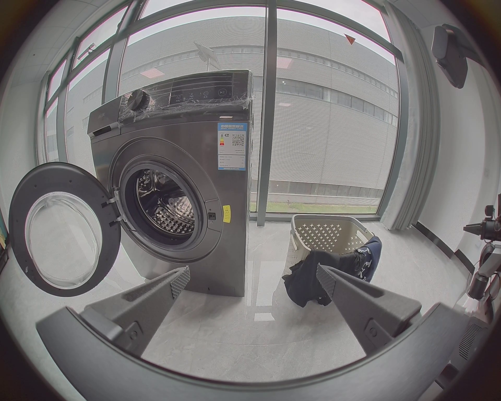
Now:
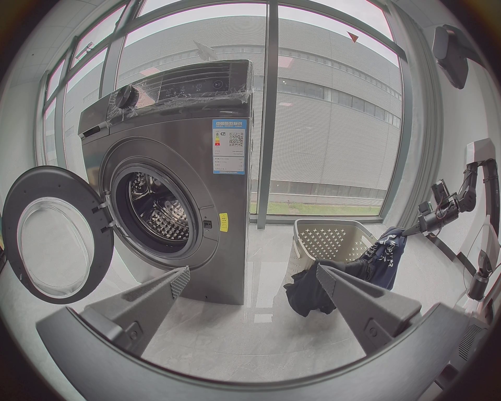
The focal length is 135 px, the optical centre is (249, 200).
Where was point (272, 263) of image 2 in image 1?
[271, 258]
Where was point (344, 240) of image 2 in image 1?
[340, 235]
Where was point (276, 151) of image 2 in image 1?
[274, 151]
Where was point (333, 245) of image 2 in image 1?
[330, 240]
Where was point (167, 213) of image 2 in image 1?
[171, 210]
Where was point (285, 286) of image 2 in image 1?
[283, 277]
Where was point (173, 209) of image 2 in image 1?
[176, 206]
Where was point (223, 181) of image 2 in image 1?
[227, 176]
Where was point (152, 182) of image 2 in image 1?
[156, 181]
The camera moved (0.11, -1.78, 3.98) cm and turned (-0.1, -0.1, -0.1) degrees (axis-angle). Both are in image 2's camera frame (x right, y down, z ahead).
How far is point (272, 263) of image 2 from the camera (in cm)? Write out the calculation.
Match in image 1: (271, 258)
Lens distortion: small
Without the rotation = (271, 258) rotated by (0.1, 0.1, 0.1) degrees = (271, 258)
Shift in y = 258 - 263 = -5 px, too small to triangulate
Depth ≈ 77.7 cm
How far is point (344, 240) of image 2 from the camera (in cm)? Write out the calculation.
Match in image 1: (340, 235)
Lens distortion: too large to triangulate
Depth ≈ 61.7 cm
